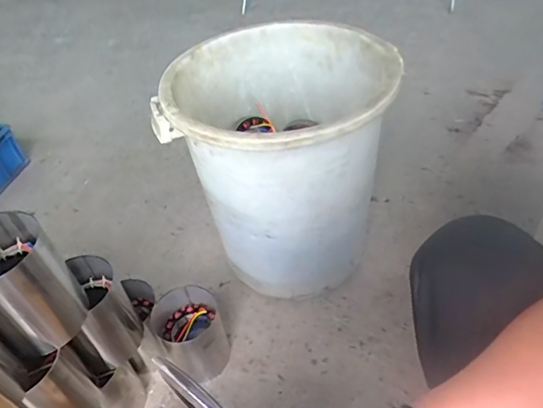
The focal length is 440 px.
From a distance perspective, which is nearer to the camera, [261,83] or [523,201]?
[261,83]

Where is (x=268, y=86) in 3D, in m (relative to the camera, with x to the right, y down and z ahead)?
(-0.006, -0.264, 0.994)

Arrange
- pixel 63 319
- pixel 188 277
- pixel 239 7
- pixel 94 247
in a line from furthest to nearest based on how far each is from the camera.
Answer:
pixel 239 7, pixel 94 247, pixel 188 277, pixel 63 319

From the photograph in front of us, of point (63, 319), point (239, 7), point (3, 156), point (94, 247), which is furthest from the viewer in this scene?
point (239, 7)

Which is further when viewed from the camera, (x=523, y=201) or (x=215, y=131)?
(x=523, y=201)

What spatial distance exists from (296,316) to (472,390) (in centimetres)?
65.1

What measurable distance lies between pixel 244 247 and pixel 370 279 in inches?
13.47

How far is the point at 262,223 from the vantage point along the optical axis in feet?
2.600

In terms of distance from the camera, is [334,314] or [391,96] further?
[334,314]

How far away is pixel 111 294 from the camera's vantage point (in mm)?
704

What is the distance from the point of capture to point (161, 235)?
3.862 ft

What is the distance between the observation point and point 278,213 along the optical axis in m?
0.766

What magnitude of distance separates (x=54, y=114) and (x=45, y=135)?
86mm

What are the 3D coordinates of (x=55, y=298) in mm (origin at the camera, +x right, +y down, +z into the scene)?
(-294, 128, 603)

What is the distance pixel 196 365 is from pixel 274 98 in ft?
1.956

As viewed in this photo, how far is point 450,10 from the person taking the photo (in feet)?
6.414

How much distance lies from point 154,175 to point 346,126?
934 mm

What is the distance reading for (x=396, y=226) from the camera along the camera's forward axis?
3.722 ft

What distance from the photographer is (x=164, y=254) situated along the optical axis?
1.140m

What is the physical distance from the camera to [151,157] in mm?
1444

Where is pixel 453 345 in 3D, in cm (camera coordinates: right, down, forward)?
(20.6, 16.0, 50.1)

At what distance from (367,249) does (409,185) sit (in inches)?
10.29

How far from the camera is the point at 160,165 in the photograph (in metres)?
1.421
